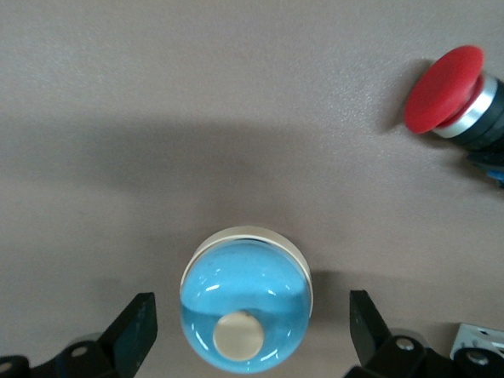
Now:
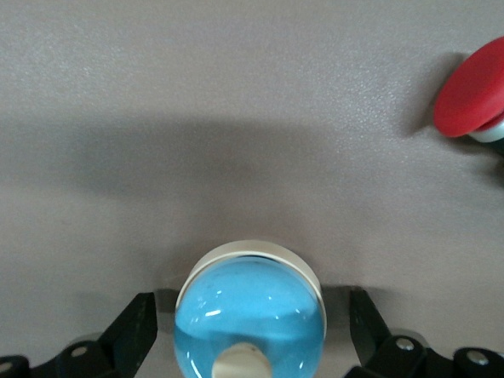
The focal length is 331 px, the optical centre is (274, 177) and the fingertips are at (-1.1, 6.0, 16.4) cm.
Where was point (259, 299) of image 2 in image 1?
[253, 275]
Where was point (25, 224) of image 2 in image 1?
[46, 214]
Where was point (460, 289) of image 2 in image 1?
[432, 268]
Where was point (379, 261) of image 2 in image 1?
[359, 244]
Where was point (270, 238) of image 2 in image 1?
[263, 224]
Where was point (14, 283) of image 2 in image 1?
[37, 267]
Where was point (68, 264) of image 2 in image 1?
[84, 249]
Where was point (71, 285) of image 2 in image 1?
[88, 268]
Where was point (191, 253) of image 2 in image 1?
[193, 238]
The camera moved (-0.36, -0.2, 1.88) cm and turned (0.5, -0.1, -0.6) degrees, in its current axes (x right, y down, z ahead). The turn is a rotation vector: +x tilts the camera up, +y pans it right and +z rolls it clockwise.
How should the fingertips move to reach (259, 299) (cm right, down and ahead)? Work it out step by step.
Match in image 1: (253, 275)
Lens distortion: small
With the camera's turn undone = (253, 275) rotated by (-0.5, 0.1, 0.6) degrees = (252, 278)
Parallax in y = 278 − 299 = -21 px
Pixels from centre = 278 − 177 = 101 px
Depth = (focal length × move down − pixels from centre × move ahead) / parallax = (331 × (-0.2) − 101 × 1.88) / (-21) = (-66.2 − 189.88) / (-21) = -256.08 / (-21) = 12.2 cm
Right of the camera = (x − centre x) × depth / focal length = (259 − 274) × 12.2 / 331 = -0.6 cm
Down from the camera = (y − centre y) × depth / focal length = (299 − 177) × 12.2 / 331 = 4.5 cm
Offset = (right, down, depth) − fingertips = (-0.6, 4.5, 12.2) − (-1.1, 6.0, 16.4) = (0.5, -1.5, -4.2) cm
Between the fingers? no
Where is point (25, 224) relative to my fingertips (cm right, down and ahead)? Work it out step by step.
Match in image 1: (46, 214)
Lens distortion: small
With the camera's turn undone = (46, 214) rotated by (-0.5, 0.1, 0.6) degrees = (46, 214)
Parallax in x = 46 − 25 = 21 px
Pixels from centre = 46 − 274 = -228 px
Depth = (focal length × move right − pixels from centre × move ahead) / parallax = (331 × (-0.36) − (-228) × 1.88) / 21 = (-119.16 − (-428.64)) / 21 = 309.48 / 21 = 14.7 cm
Right of the camera ≈ -11.2 cm
Down from the camera ≈ 2.1 cm
Offset = (right, down, depth) − fingertips = (-11.2, 2.1, 14.7) − (-1.1, 6.0, 16.4) = (-10.1, -3.9, -1.7) cm
Between the fingers? no
